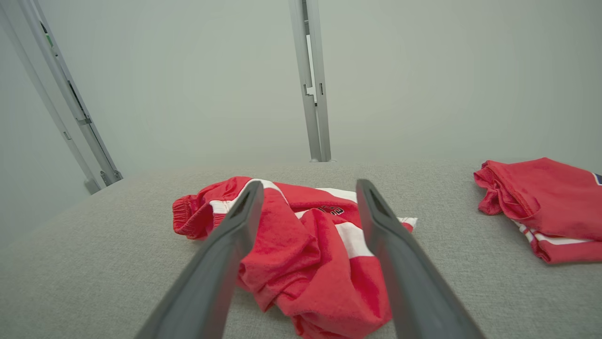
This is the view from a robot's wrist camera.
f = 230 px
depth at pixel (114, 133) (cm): 105
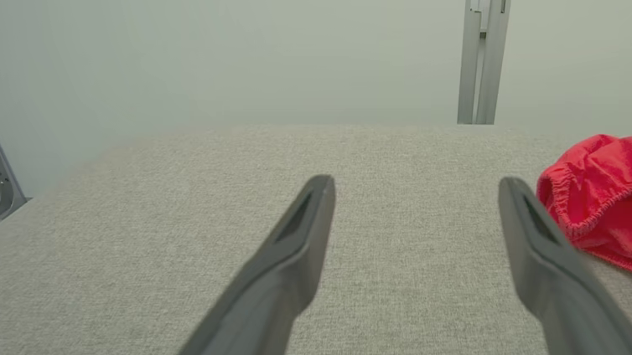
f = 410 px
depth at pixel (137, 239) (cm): 35
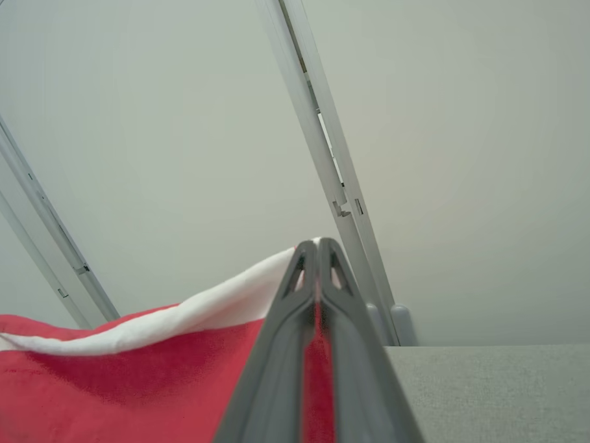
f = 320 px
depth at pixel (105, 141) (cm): 87
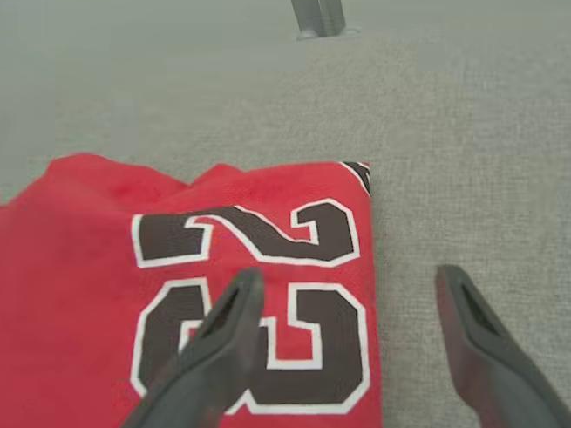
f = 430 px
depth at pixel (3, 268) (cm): 20
